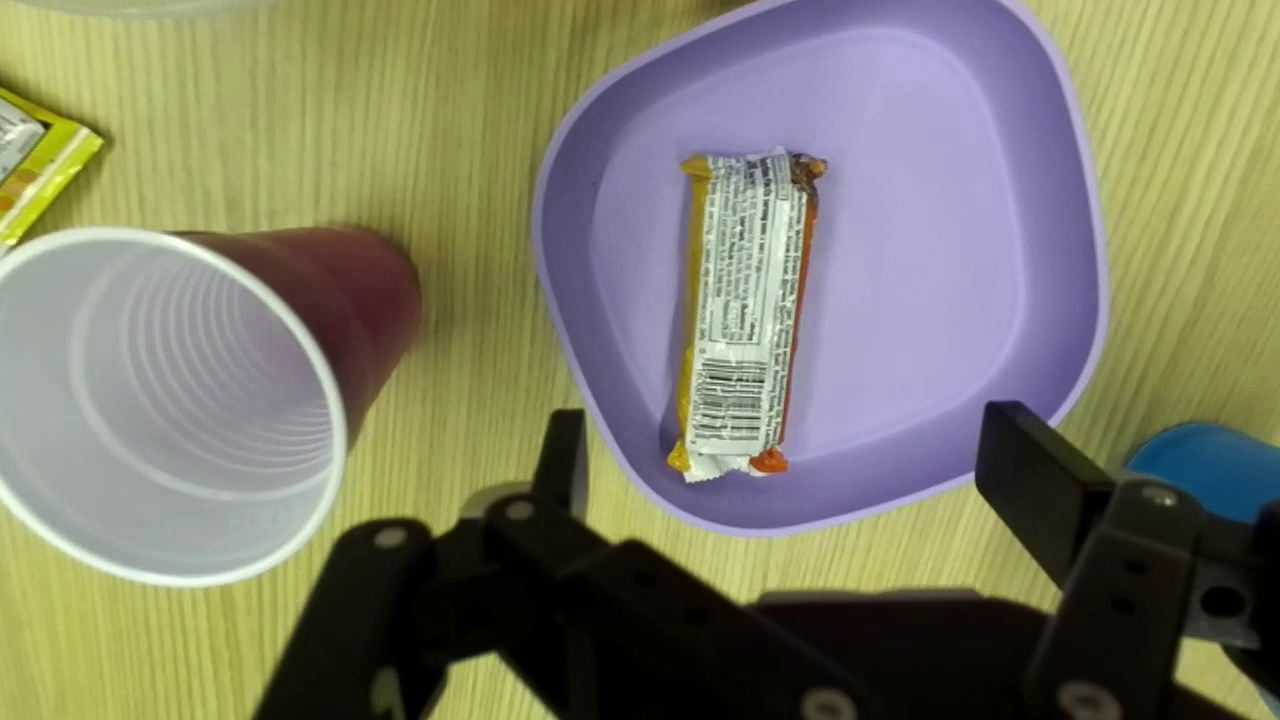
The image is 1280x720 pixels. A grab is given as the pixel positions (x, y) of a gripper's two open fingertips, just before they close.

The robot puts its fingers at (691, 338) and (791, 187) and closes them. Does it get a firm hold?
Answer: No

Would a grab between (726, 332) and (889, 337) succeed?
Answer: No

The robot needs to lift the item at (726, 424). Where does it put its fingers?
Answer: [[654, 314], [817, 320]]

